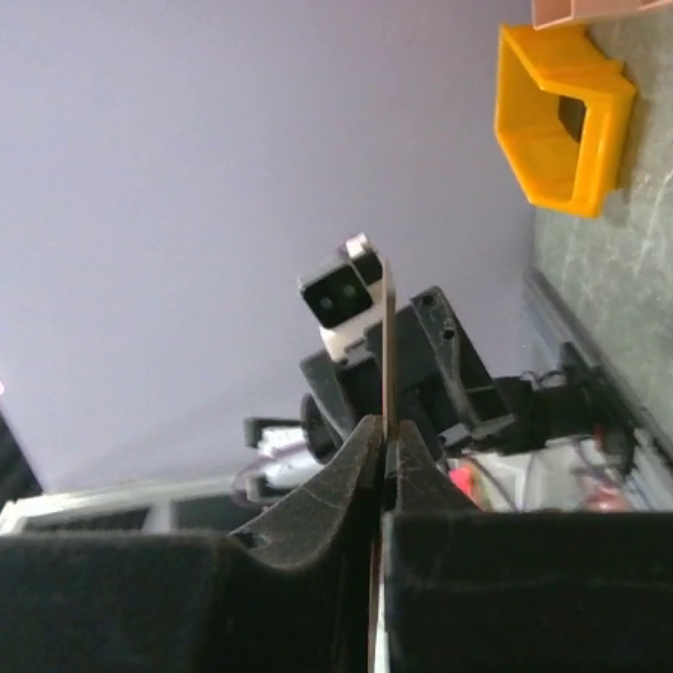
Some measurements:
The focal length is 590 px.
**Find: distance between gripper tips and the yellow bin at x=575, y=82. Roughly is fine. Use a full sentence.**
The distance separating the yellow bin at x=575, y=82 from the fingertips is 0.43 m.

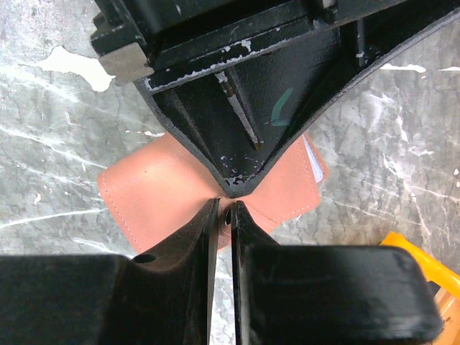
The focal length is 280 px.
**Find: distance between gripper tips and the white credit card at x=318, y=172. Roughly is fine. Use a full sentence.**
The distance separating the white credit card at x=318, y=172 from the fingertips is 0.06 m.

